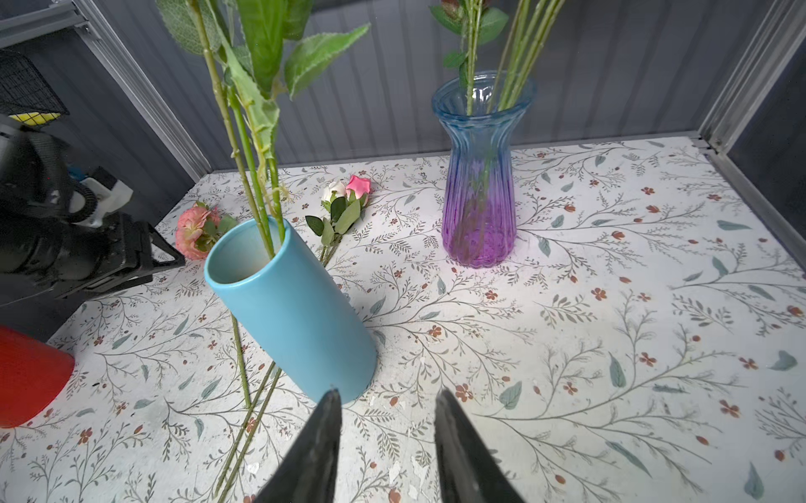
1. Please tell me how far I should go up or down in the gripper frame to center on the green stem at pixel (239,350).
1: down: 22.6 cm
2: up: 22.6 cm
1
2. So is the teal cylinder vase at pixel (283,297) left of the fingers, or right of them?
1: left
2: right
1
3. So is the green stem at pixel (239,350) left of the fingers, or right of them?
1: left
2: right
1
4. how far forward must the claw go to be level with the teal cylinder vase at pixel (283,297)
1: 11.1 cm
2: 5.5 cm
1
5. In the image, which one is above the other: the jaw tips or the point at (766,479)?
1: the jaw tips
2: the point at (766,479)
1
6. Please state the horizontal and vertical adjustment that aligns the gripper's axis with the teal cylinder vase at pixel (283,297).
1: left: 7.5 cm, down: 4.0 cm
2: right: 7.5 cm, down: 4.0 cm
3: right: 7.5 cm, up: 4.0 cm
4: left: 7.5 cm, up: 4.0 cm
1
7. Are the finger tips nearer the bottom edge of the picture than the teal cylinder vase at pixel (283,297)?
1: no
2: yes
2
